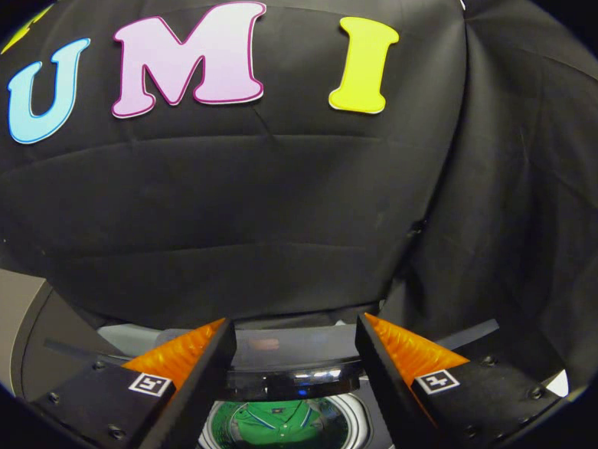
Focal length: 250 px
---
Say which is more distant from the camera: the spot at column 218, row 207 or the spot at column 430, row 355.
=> The spot at column 218, row 207.
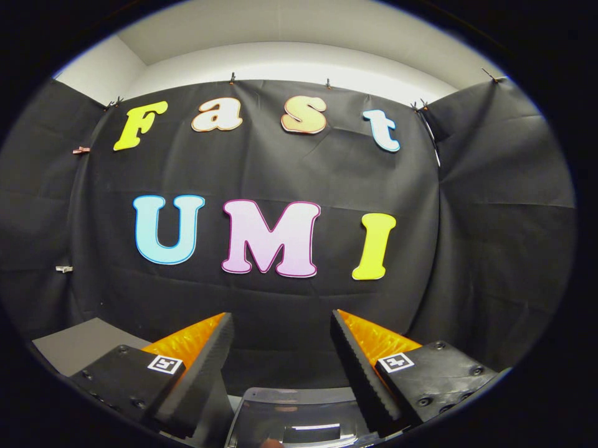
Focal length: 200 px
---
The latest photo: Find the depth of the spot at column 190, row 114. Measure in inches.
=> Approx. 27.4 inches.
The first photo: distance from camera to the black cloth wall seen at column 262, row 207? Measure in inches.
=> Approx. 24.4 inches.
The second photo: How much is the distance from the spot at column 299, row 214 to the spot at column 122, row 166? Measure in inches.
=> Approx. 33.9 inches.
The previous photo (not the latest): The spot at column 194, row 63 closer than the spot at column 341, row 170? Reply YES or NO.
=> YES.
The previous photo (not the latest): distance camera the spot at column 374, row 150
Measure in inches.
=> Approx. 23.7 inches.
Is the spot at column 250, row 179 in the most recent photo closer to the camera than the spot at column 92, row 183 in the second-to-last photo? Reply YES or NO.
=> NO.
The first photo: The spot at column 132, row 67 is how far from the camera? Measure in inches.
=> Approx. 13.7 inches.
